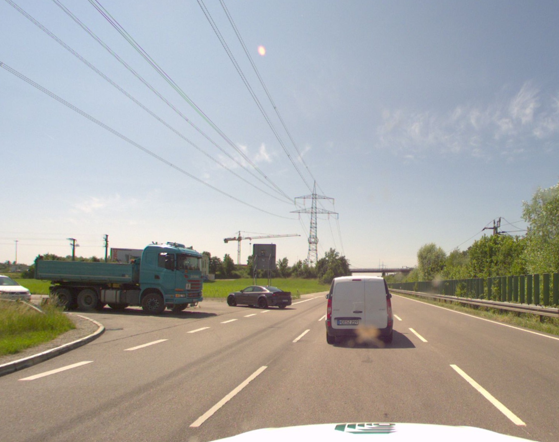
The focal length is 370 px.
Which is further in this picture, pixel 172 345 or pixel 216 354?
pixel 172 345

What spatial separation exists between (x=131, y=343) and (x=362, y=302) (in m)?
6.41

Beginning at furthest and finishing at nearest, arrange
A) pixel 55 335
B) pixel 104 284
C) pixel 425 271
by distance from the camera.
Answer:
pixel 425 271, pixel 104 284, pixel 55 335

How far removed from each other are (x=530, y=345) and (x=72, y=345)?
11180 millimetres

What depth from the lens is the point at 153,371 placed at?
23.0 ft

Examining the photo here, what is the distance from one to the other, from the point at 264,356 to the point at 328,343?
214 cm

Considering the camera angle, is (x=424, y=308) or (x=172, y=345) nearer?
(x=172, y=345)

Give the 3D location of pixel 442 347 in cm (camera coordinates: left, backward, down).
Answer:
(-390, -806, 294)

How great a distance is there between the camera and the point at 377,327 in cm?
864

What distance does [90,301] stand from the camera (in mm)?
20191

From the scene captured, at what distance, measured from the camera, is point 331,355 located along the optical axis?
7554 millimetres

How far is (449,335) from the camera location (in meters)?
9.86

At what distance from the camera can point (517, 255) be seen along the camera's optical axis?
20535 mm

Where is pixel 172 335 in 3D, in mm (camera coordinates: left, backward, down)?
(3218, -12124, 3549)

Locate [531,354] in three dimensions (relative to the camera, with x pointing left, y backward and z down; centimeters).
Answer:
(-530, -665, 271)

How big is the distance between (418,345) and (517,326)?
235 inches

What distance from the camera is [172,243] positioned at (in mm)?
20258

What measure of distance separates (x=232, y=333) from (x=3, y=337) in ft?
18.1

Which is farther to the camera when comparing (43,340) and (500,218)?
(500,218)

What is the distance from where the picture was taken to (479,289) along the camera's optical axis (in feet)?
63.8

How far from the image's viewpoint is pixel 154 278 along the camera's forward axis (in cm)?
1938

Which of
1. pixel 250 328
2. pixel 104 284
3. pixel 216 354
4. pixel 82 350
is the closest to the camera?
pixel 216 354

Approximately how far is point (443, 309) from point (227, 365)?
1757cm
